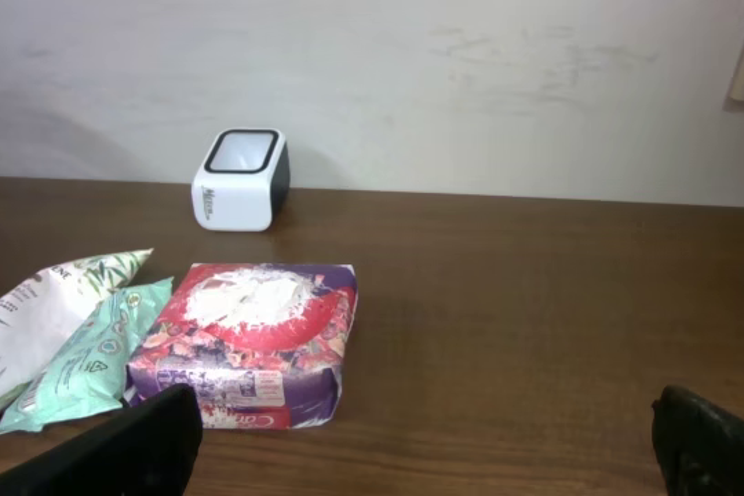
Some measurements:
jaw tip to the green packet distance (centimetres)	28.1
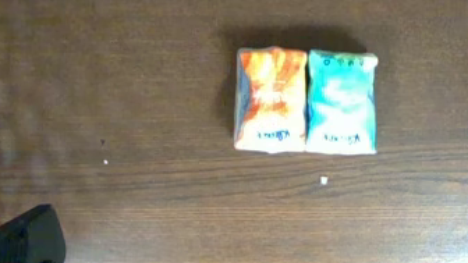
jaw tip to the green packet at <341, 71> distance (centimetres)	23.5
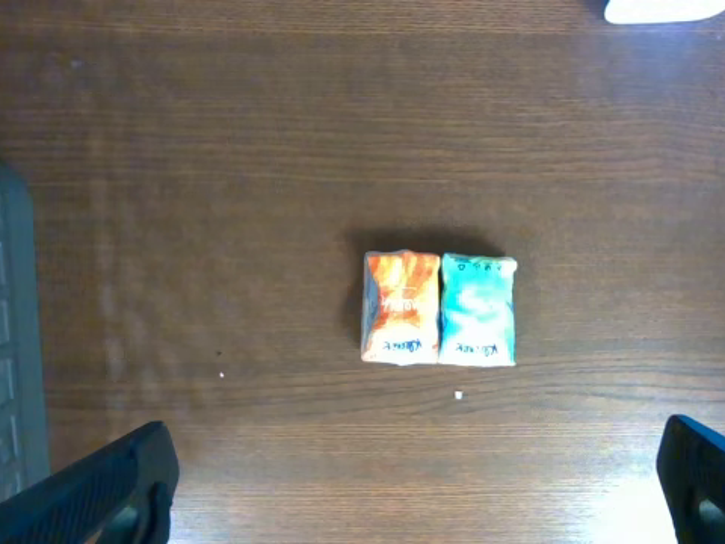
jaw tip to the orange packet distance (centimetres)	23.5
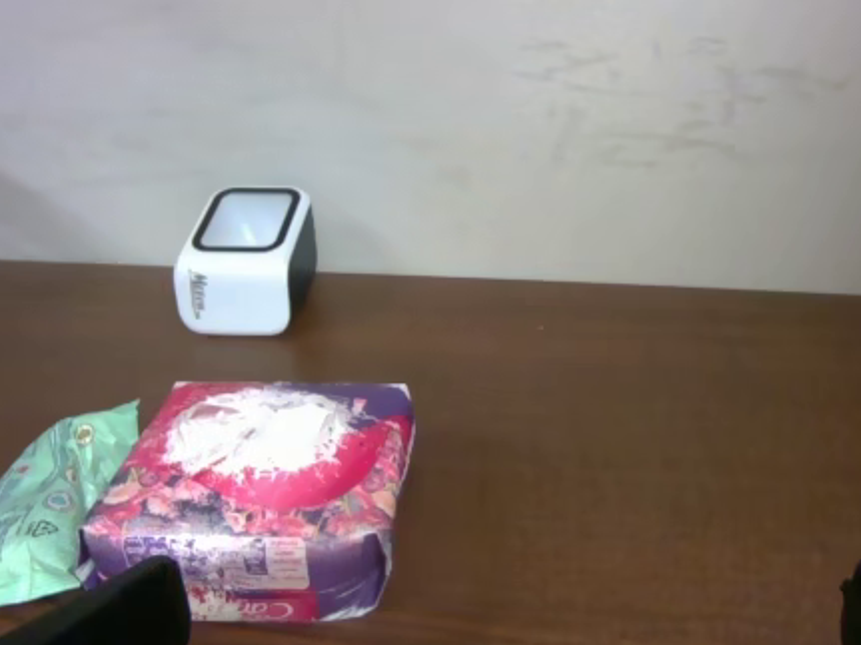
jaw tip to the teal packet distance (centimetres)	28.1
